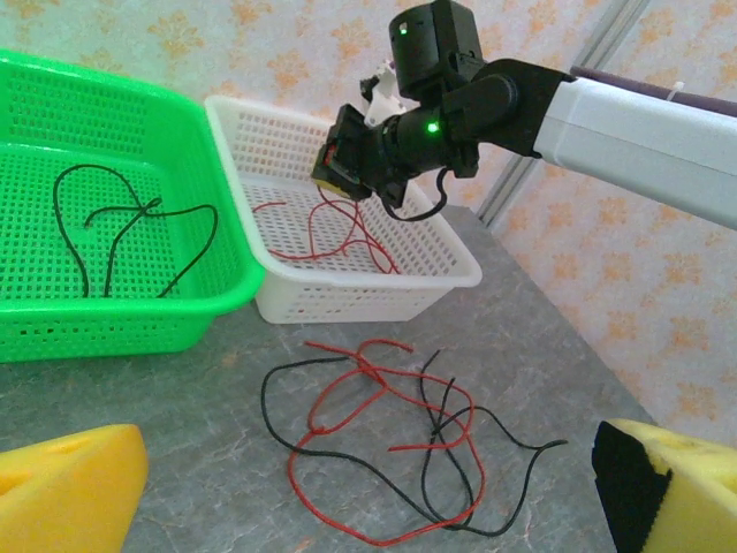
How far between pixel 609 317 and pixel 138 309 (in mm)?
711

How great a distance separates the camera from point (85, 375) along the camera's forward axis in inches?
13.76

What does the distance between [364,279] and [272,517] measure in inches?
7.95

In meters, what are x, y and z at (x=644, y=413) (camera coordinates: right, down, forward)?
(0.391, 0.188, 0.624)

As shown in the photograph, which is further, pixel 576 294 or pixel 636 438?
pixel 576 294

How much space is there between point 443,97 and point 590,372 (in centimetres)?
48.6

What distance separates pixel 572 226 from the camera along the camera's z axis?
801 mm

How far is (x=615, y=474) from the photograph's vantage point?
0.282 ft

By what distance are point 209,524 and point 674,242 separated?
2.307 ft

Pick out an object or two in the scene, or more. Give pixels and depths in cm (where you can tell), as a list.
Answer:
- white perforated plastic basket [346, 302]: 45.5 cm
- thin black cable [196, 209]
- green perforated plastic basket [104, 328]: 31.8 cm

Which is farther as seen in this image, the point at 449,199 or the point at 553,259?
the point at 449,199

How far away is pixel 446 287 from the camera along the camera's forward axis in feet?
1.503

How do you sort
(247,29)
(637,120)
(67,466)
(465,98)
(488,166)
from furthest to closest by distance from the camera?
1. (488,166)
2. (247,29)
3. (465,98)
4. (637,120)
5. (67,466)

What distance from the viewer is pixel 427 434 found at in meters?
0.443

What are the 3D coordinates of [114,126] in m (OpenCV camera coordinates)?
(-0.299, -0.182, 0.541)

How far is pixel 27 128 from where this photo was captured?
502 millimetres

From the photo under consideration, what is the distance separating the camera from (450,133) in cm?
35.2

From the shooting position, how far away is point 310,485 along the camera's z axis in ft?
1.170
